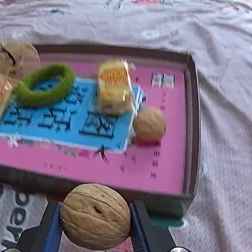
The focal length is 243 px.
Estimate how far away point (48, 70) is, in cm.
32.1
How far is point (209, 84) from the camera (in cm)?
29.3
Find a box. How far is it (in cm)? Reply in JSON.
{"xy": [60, 181], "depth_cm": 19.3}
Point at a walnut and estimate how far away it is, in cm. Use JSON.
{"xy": [94, 216], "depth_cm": 10.5}
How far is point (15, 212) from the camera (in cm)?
20.4
